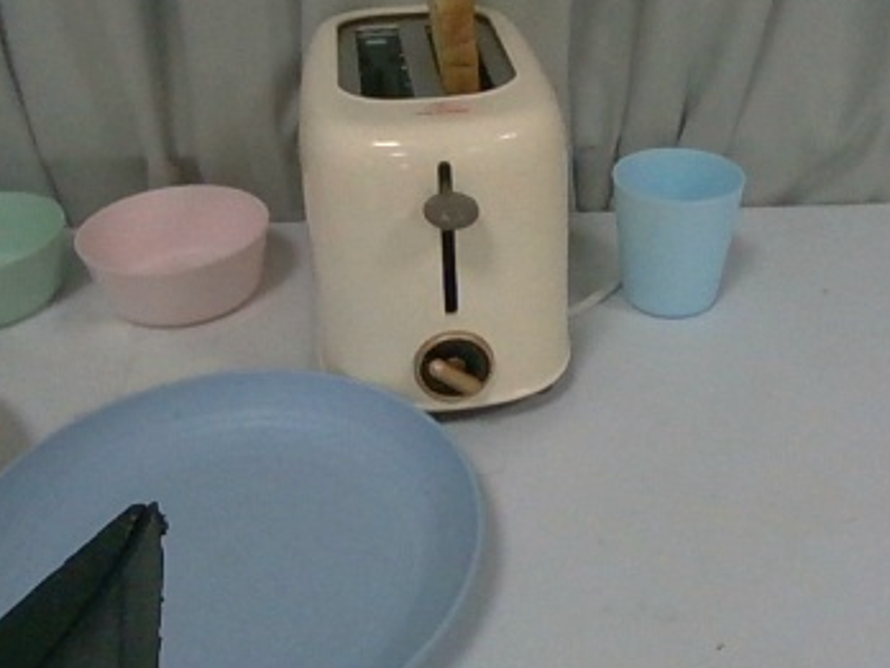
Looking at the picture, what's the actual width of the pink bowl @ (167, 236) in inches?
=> 4.4
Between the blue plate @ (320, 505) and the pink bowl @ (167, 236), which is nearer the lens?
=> blue plate
